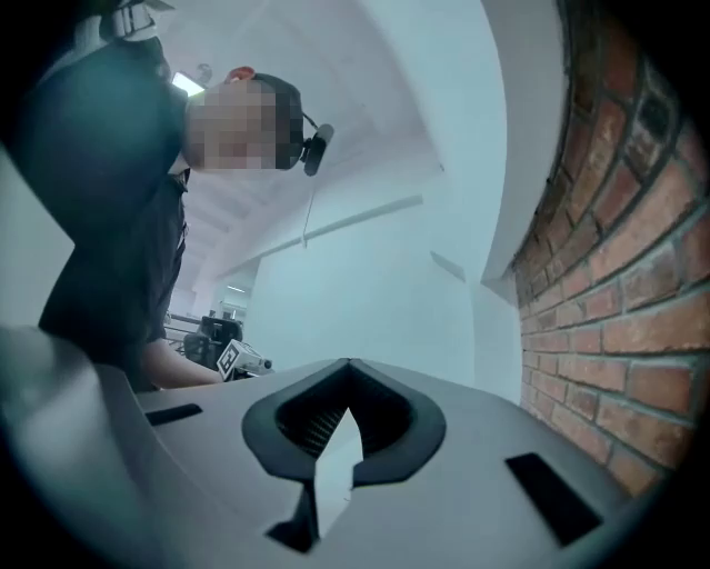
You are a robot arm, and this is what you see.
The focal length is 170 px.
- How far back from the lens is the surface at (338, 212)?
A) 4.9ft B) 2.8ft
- A
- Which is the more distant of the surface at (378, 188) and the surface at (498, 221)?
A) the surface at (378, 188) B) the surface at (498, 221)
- A
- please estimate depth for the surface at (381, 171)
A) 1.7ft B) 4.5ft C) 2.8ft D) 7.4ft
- B
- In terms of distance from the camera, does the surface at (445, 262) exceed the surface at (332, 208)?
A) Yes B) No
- B
